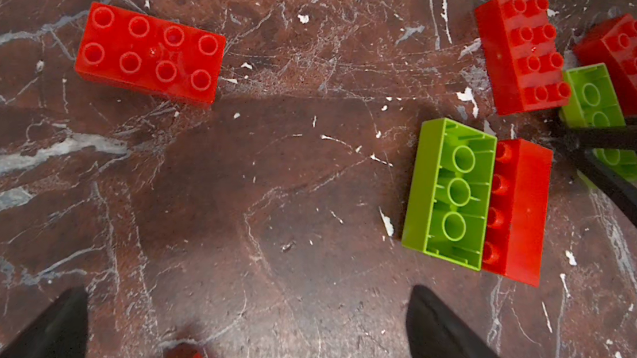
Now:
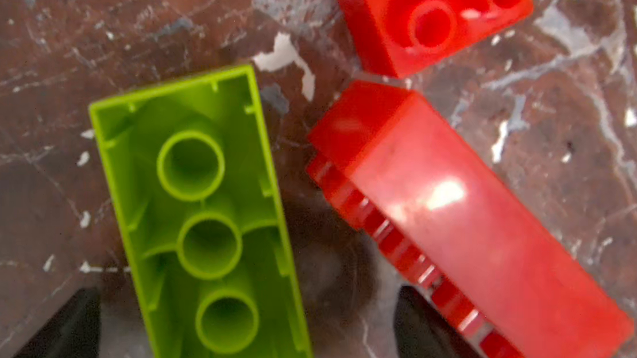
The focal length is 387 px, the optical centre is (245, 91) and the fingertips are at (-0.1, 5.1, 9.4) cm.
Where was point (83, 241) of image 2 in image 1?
[375, 144]
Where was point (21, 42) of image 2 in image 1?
[373, 53]
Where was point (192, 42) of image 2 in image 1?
[435, 78]
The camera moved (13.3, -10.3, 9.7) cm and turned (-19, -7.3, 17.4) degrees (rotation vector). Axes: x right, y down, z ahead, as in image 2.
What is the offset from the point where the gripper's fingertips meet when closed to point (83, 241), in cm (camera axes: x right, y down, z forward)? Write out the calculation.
Same point in image 1: (375, 144)
Lens distortion: small
Without the rotation = (375, 144) rotated by (19, 7.3, -17.4) degrees = (427, -38)
Shift in x = 427 - 83 = 344 px
Pixels from centre = 427 - 245 = 182 px
Depth = (focal length * move right - pixels from centre * move ahead) / shift = (387 * 13.3 - 182 * 9.7) / 344 = (5147.1 - 1765.4) / 344 = 3381.7 / 344 = 9.8 cm
Right of the camera: about -4.1 cm
Down from the camera: about 3.6 cm
Offset = (right, down, depth) - fingertips = (-4.1, 3.6, 9.8) - (-0.1, 5.1, 9.4) = (-4.0, -1.5, 0.4) cm
Between the fingers? maybe
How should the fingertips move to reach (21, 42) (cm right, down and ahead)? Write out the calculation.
Same point in image 1: (373, 53)
Lens distortion: small
Without the rotation = (373, 53) rotated by (19, 7.3, -17.4) degrees = (407, -144)
Shift in x = 407 - 21 = 386 px
Pixels from centre = 407 - 245 = 162 px
Depth = (focal length * move right - pixels from centre * move ahead) / shift = (387 * 13.3 - 162 * 9.7) / 386 = (5147.1 - 1571.4) / 386 = 3575.7 / 386 = 9.3 cm
Right of the camera = (x - centre x) * depth / focal length = (21 - 245) * 9.3 / 387 = -5.4 cm
Down from the camera = (y - centre y) * depth / focal length = (42 - 91) * 9.3 / 387 = -1.2 cm
Offset = (right, down, depth) - fingertips = (-5.4, -1.2, 9.3) - (-0.1, 5.1, 9.4) = (-5.3, -6.3, -0.1) cm
Between the fingers? no
